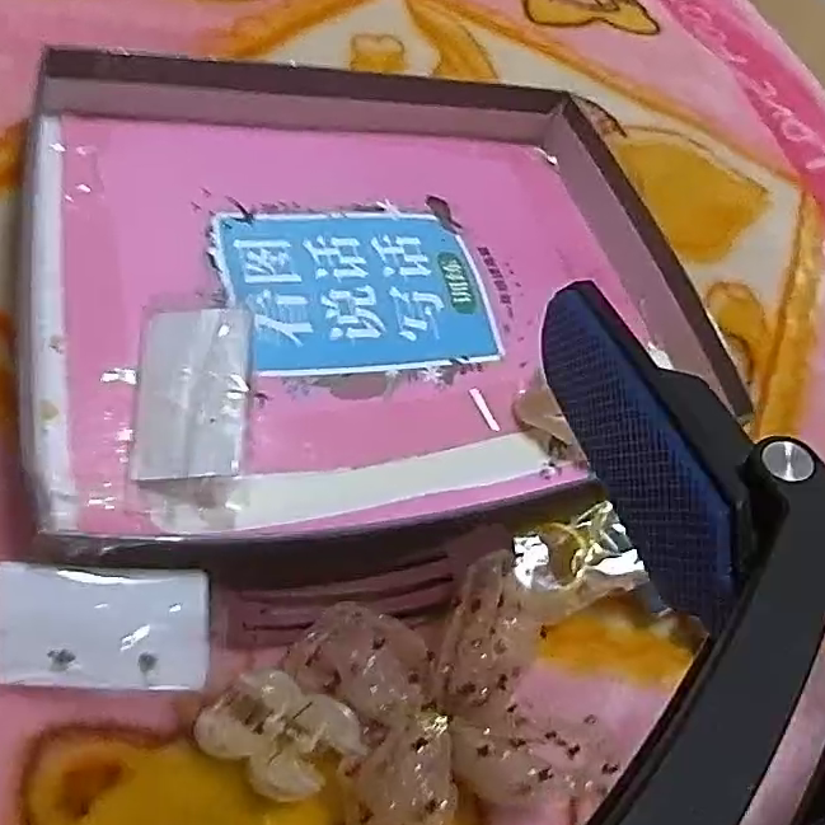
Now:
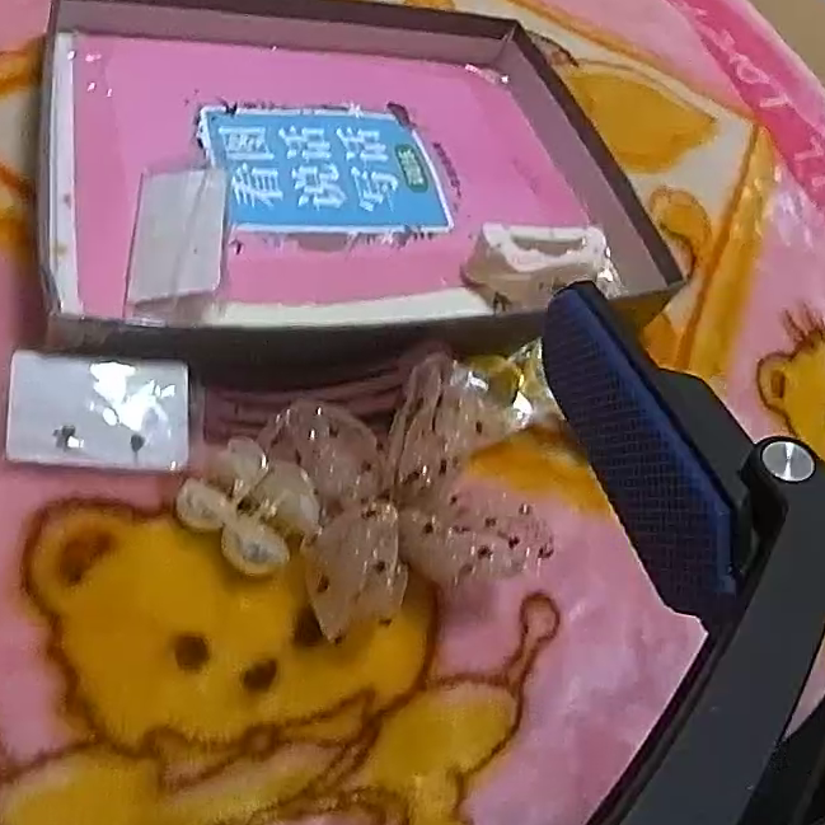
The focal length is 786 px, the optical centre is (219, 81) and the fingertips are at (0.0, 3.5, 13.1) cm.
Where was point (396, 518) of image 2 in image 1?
[446, 734]
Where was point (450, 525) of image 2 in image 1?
[507, 741]
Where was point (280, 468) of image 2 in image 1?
[316, 701]
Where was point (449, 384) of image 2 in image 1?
[511, 580]
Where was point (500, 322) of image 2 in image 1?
[565, 490]
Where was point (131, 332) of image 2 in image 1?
[139, 542]
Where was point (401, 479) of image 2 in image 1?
[452, 691]
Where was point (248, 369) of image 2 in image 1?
[276, 568]
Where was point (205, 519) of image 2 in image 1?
[228, 749]
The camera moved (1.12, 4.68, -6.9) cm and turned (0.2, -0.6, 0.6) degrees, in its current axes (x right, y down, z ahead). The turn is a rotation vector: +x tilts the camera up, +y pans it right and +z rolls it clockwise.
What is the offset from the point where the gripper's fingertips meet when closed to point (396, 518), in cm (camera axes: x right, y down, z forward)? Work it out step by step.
In image 1: (446, 734)
Lens distortion: too large to triangulate
Depth ≈ 23.0 cm
Right of the camera ≈ 6.0 cm
Down from the camera ≈ 14.7 cm
From the fingertips = (right, down, depth) − fingertips = (6.0, 14.7, 23.0) − (0.0, 3.5, 13.1) = (6.0, 11.2, 9.9) cm
If I closed now, would that point be between the fingertips? no
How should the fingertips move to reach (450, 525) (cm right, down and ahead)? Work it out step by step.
In image 1: (507, 741)
Lens distortion: too large to triangulate
Depth ≈ 22.8 cm
Right of the camera ≈ 7.9 cm
Down from the camera ≈ 15.1 cm
From the fingertips = (right, down, depth) − fingertips = (7.9, 15.1, 22.8) − (0.0, 3.5, 13.1) = (7.9, 11.6, 9.7) cm
If I closed now, would that point be between the fingertips? no
